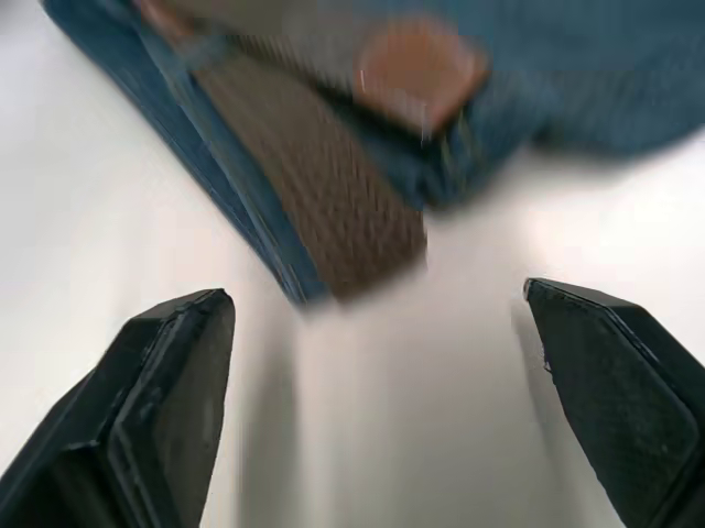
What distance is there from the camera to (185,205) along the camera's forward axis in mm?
172

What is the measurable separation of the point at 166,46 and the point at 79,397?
0.157m

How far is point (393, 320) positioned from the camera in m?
0.123

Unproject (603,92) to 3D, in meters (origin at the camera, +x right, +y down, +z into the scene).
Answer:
(0.072, -0.048, 0.123)

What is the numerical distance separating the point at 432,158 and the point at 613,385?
0.225 ft

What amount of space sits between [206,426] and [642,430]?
7.0 cm

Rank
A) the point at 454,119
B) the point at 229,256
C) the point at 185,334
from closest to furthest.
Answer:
the point at 185,334 < the point at 454,119 < the point at 229,256

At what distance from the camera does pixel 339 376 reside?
12.1 centimetres

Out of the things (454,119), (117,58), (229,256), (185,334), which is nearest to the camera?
(185,334)

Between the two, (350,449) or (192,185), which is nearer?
(350,449)

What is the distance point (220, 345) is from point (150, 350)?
23 millimetres

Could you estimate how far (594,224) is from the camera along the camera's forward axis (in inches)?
4.70

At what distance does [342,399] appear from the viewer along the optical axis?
118mm

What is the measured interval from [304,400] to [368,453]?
0.075 feet

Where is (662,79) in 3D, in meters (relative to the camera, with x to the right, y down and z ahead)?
(0.087, -0.051, 0.121)

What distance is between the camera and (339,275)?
0.381 feet

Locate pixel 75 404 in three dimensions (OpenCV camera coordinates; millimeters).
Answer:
(-37, 19, 57)

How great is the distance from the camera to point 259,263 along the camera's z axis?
147 millimetres

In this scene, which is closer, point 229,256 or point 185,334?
point 185,334

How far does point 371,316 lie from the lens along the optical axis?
126 millimetres

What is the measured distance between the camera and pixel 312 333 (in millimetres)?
129

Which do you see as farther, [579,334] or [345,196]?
[345,196]

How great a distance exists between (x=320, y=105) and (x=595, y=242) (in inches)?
3.40
